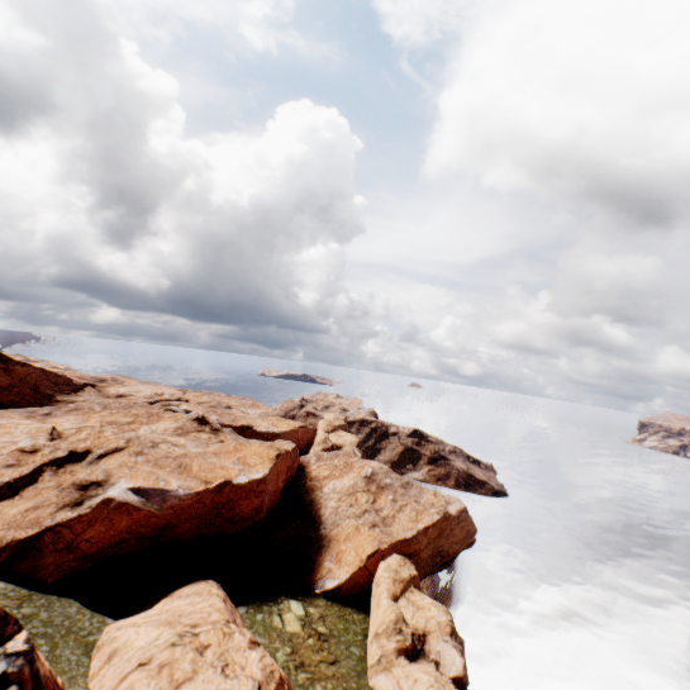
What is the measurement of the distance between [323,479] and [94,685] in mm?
41598

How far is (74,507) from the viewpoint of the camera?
31336 mm

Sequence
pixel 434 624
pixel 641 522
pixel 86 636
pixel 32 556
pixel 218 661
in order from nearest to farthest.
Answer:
pixel 218 661 < pixel 86 636 < pixel 32 556 < pixel 434 624 < pixel 641 522

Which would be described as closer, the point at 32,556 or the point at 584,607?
the point at 32,556

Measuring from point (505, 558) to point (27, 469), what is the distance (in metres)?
56.4

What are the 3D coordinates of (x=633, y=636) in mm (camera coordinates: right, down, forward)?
(30059, 30220, 43262)

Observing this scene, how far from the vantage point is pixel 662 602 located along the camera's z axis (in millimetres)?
50835

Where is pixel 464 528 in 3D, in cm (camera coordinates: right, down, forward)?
(1477, 2264, 5108)

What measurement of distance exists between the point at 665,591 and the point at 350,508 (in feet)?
138

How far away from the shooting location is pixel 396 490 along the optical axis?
56582 mm

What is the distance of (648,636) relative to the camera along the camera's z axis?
43.6 m

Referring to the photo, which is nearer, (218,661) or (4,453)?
(218,661)

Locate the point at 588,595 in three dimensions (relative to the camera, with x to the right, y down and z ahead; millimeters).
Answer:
(29345, 30148, 49970)

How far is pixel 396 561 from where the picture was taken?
41.9 metres

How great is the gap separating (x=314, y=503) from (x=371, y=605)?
62.2 feet

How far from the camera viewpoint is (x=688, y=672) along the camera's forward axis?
38891 mm

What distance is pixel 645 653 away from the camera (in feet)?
134

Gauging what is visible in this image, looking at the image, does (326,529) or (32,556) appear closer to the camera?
(32,556)

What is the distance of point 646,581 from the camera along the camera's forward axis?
55454 millimetres

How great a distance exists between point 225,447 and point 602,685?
138ft

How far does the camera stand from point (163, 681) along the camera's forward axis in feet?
69.0

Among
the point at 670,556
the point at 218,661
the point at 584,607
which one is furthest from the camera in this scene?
the point at 670,556

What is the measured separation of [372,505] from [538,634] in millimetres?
21338
